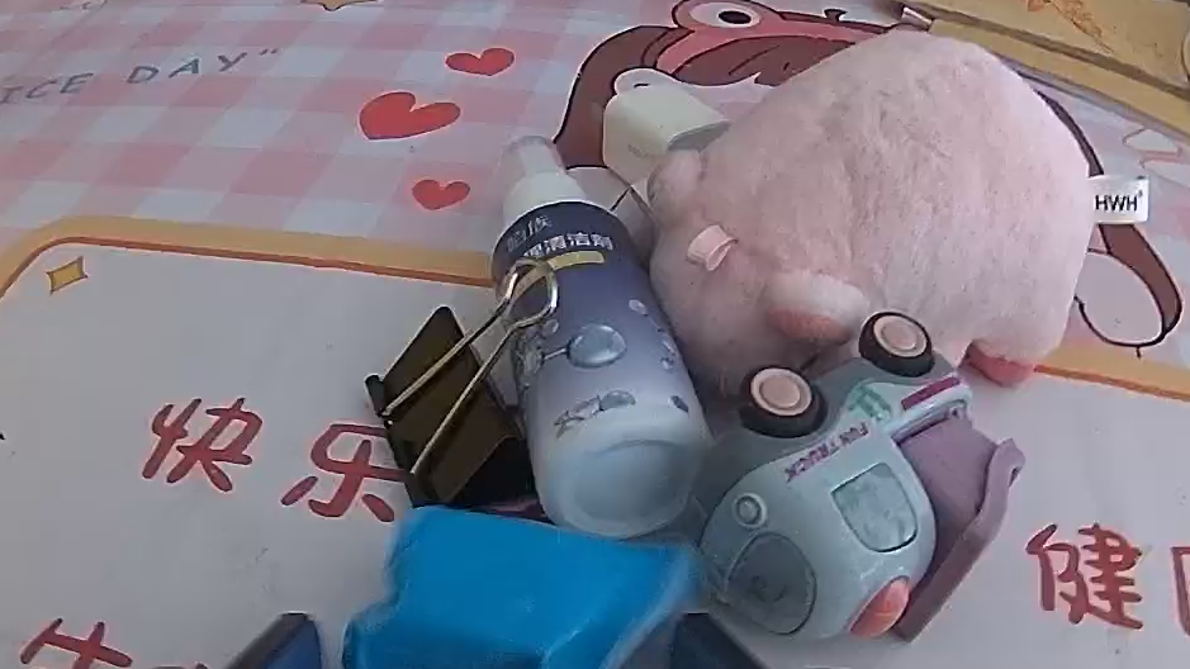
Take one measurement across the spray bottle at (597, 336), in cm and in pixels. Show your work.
Actual size ≈ 3.1 cm
Opposite edges: (507, 358), (666, 320)
Size in pixels = √((666 − 507)² + (358 − 320)²) = 163 px
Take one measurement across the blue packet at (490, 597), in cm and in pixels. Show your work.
Actual size ≈ 4.0 cm
Opposite edges: (392, 548), (624, 664)
Size in pixels = √((624 − 392)² + (664 − 548)²) = 259 px
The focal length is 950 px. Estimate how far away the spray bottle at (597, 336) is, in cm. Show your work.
Depth = focal length × actual size ÷ size in pixels = 950 × 3.1 ÷ 163 = 18.1 cm
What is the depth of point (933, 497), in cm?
14.8
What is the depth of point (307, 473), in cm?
20.1
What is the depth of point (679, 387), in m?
0.168
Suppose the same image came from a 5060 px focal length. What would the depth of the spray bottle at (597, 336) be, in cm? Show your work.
Depth = focal length × actual size ÷ size in pixels = 5060 × 3.1 ÷ 163 = 96.2 cm
